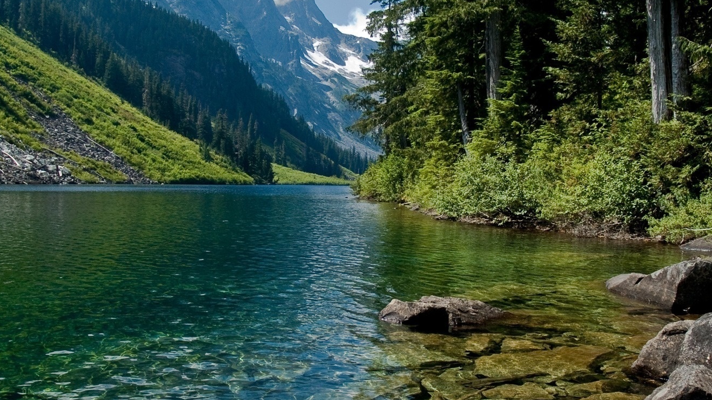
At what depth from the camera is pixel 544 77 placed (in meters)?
35.2

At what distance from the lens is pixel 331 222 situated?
114 feet

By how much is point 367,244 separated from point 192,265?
7.83m

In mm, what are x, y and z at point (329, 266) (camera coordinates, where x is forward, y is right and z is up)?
(17892, -809, -2103)

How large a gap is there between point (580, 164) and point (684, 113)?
16.5 ft

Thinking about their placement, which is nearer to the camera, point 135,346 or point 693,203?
point 135,346

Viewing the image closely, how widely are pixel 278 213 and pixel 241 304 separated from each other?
30.6 m

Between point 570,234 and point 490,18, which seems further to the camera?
point 490,18

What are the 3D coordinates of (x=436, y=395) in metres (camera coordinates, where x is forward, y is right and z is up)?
(7.31, 1.04, -2.54)

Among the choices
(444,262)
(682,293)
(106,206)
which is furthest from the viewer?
(106,206)

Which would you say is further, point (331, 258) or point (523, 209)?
point (523, 209)

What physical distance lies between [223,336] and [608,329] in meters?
6.94

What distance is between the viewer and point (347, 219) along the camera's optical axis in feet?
121

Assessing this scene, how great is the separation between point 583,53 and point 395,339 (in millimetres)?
26738

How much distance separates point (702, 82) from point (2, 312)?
27.2 metres

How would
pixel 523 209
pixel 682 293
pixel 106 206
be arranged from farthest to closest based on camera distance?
1. pixel 106 206
2. pixel 523 209
3. pixel 682 293

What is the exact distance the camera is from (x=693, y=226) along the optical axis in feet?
67.4

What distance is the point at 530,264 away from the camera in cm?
1777

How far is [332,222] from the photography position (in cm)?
3504

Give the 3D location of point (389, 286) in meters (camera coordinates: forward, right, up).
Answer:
(14.66, 0.86, -2.23)

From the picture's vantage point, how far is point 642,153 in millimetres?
24390

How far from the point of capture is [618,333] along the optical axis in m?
10.1

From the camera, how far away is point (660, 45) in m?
24.6
